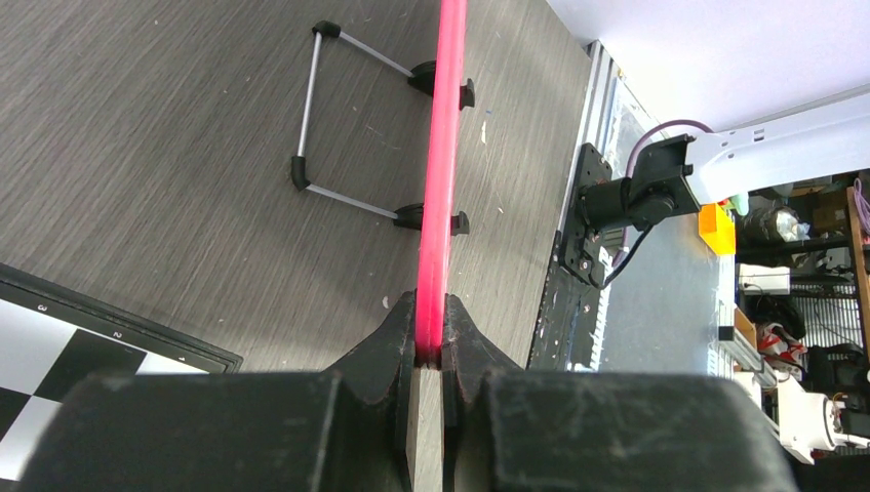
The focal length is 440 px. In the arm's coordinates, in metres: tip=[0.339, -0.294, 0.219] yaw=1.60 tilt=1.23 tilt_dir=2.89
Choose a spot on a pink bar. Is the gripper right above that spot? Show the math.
Pink bar: at (433, 271)
Going straight down, the gripper lands at: (249, 334)
Error right in the picture ≈ -0.026 m (as if seen from straight overhead; perspective puts the point's pixel right of the landing spot)
Error up in the picture ≈ 0.002 m
Picture right, in the arm's axes = (cos(yaw), sin(yaw)) = (cos(1.60), sin(1.60)) = (-0.029, 1.000)
Picture up, in the arm's axes = (-sin(yaw), cos(yaw)) = (-1.000, -0.029)
Move = error right × picture right + error up × picture up = -0.026 × (-0.029, 1.000) + 0.002 × (-1.000, -0.029) = (-0.001, -0.026) m
Target = tip + move = (0.339, -0.294) + (-0.001, -0.026) = (0.338, -0.320) m
Length of the move = √((-0.001)² + (-0.026)²) = 0.026 m
Lined up (within 0.02 m)? 0.026 ≥ 0.02, so no
